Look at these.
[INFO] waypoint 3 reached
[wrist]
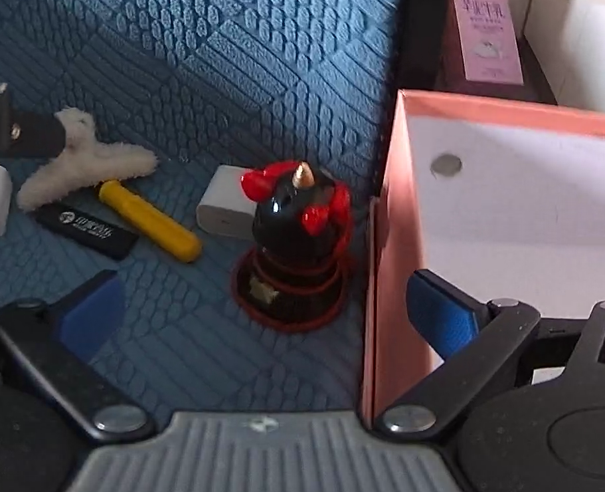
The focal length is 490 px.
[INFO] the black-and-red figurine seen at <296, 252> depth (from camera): 269 millimeters.
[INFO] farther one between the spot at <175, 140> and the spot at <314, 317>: The spot at <175, 140>.
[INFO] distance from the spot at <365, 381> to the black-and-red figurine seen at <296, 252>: 83 millimeters.
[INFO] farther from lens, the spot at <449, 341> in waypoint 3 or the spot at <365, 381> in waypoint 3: The spot at <365, 381> in waypoint 3.
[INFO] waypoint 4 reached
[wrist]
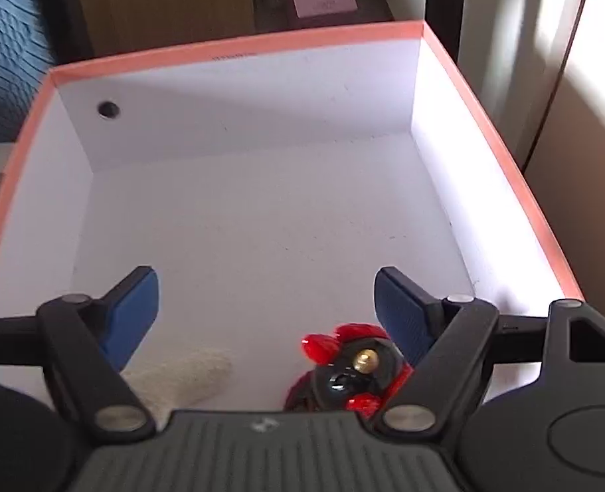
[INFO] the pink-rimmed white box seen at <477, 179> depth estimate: 306 millimeters.
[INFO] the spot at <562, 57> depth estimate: 406 millimeters.
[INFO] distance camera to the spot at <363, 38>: 359 millimeters.
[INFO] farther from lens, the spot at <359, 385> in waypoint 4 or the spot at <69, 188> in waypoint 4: The spot at <69, 188> in waypoint 4.
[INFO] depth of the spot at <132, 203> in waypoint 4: 407 millimeters.
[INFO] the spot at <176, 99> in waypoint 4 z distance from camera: 380 millimeters.
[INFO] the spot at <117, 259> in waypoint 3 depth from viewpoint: 318 millimeters.
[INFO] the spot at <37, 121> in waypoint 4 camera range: 311 millimeters.
